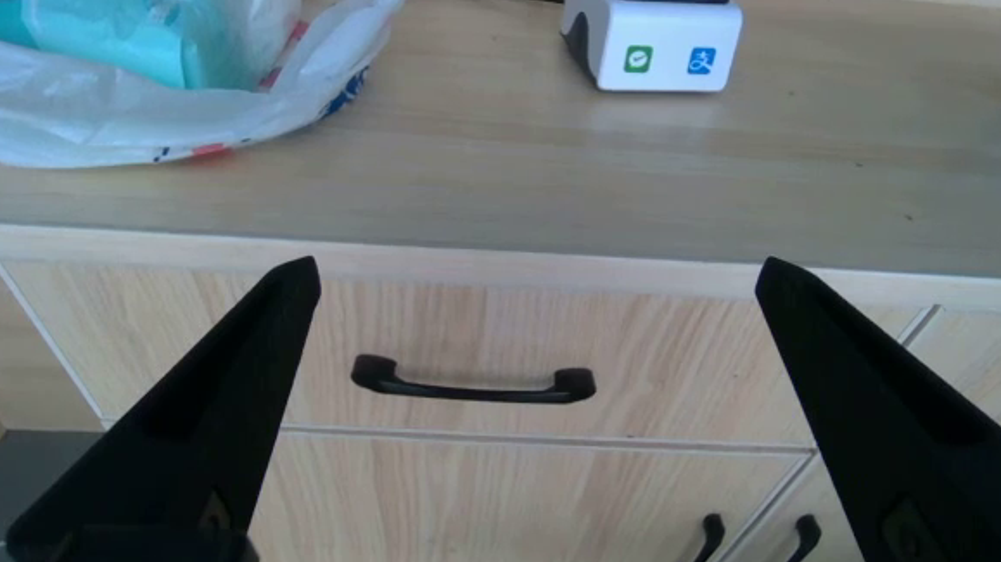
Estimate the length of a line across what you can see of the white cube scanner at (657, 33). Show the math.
Real span ≈ 12.5 cm
Edges: (562, 33), (739, 33)
Span in the image = 739 - 562 = 177 px
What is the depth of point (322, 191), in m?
0.279
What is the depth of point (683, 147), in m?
0.329
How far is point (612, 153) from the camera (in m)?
0.322
